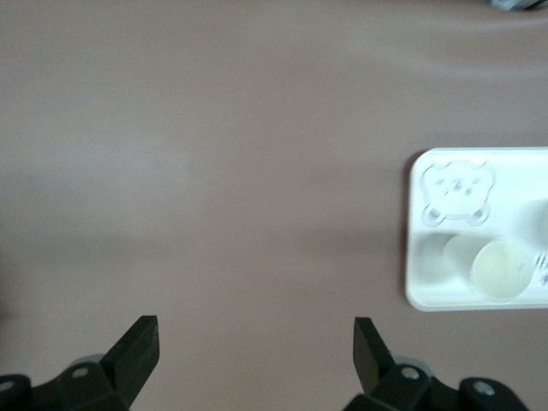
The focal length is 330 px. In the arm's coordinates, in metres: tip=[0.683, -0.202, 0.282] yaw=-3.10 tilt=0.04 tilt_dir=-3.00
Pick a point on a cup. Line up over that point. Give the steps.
Cup: pixel (497, 265)
Spot straight below the gripper: (261, 237)
Offset right in the picture ≈ 0.284 m
Offset up in the picture ≈ -0.032 m
Picture right, in the arm's axes = (cos(yaw), sin(yaw)) = (cos(-3.10), sin(-3.10)) = (-0.999, -0.042)
Picture up, in the arm's axes = (-sin(yaw), cos(yaw)) = (0.042, -0.999)
Move = offset right × picture right + offset up × picture up = 0.284 × (-0.999, -0.042) + (-0.032) × (0.042, -0.999) = (-0.285, 0.020) m
Goal = tip + move = (0.683, -0.202) + (-0.285, 0.020) = (0.398, -0.182) m
Length of the move = √((-0.285)² + 0.020²) = 0.286 m
Lined up before the move (within 0.02 m)? 0.286 ≥ 0.02, so no
